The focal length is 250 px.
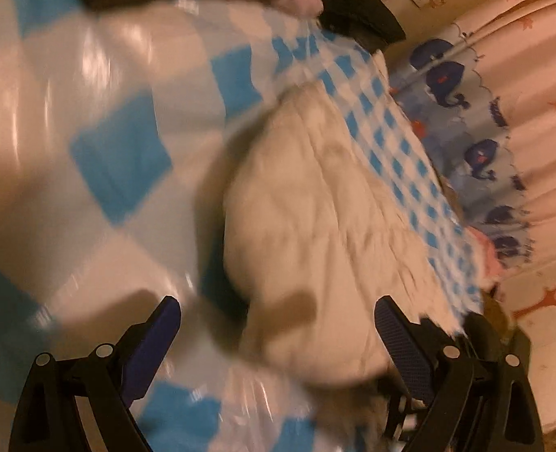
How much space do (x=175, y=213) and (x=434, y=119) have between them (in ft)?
3.851

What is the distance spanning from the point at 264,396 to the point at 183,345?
74mm

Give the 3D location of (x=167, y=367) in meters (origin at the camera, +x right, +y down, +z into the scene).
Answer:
(-0.056, 0.072, 0.104)

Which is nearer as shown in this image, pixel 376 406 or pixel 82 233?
pixel 82 233

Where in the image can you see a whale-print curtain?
(477, 98)

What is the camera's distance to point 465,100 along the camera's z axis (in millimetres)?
759

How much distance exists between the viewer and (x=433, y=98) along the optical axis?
841mm

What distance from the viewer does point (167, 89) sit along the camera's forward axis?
10.6cm

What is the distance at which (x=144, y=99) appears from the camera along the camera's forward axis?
9.6 centimetres

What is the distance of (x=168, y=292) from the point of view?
0.374ft

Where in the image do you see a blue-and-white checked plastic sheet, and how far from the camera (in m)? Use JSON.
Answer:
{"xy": [115, 159], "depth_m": 0.090}

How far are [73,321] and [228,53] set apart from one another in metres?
0.179

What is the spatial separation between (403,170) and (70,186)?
2.544 feet

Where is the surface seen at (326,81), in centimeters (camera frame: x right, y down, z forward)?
(9.6, -28.7, 43.2)

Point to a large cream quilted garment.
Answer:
(318, 224)

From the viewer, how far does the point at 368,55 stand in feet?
1.738

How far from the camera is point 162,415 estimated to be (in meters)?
0.092

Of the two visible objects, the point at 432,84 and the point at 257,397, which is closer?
the point at 257,397

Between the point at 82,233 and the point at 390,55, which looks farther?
the point at 390,55

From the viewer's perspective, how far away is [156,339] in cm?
8.2
